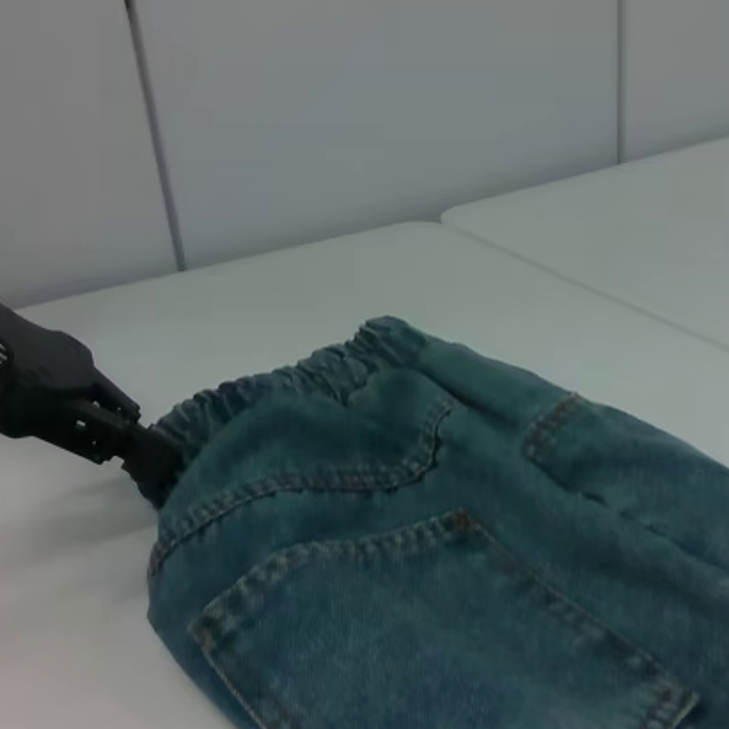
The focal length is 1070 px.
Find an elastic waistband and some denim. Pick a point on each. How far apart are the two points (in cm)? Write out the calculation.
Elastic waistband: pixel (385, 343), depth: about 50.7 cm
Denim: pixel (437, 570), depth: about 38.7 cm
Difference across the image: about 8.6 cm
Depth difference = 50.7 - 38.7 = 12.0 cm
Distance = sqrt(difference across the image^2 + depth difference^2) = sqrt(8.6^2 + 12.0^2) = 14.8 cm
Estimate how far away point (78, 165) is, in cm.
73.6
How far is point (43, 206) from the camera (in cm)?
73.7
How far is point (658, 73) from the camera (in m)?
0.92
